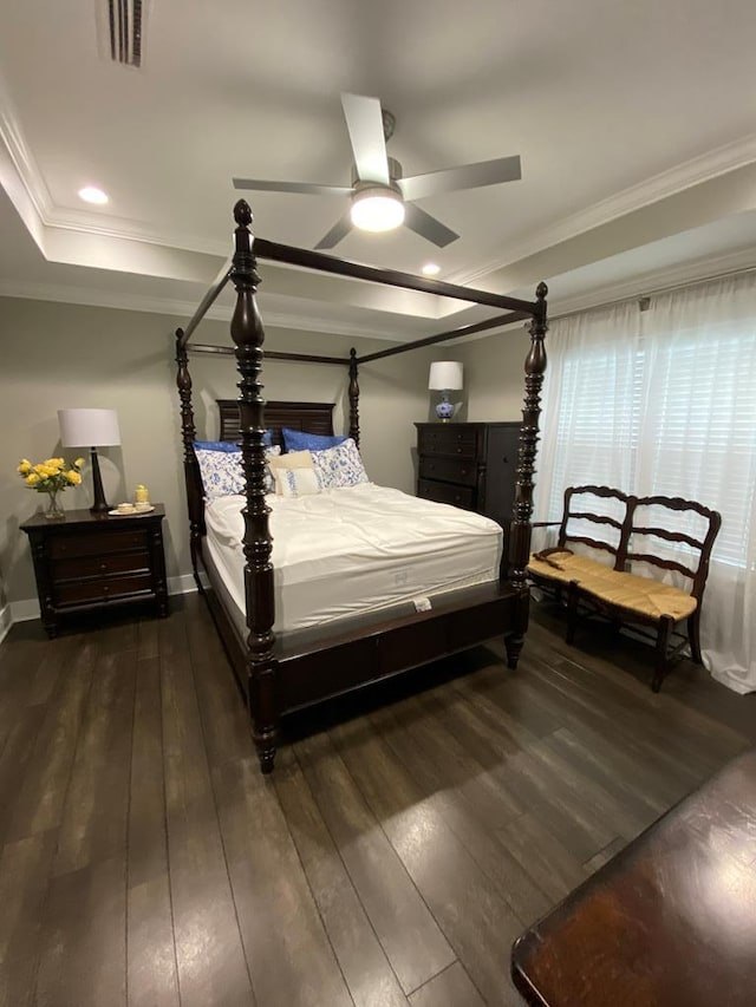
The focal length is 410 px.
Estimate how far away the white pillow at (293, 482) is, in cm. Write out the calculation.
Endpoints: (274, 483), (318, 481)
Actual span ~ 36.5 cm
Span in pixels = sqrt((318 - 274)**2 + (483 - 481)**2) = 44 px
Depth = focal length * actual span / span in pixels = 410 * 36.5 / 44 = 340.1 cm
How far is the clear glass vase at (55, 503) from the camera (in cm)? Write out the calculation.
Endpoints: (55, 491), (55, 519)
Actual span ~ 19.4 cm
Span in pixels = 519 - 491 = 28 px
Depth = focal length * actual span / span in pixels = 410 * 19.4 / 28 = 284.1 cm
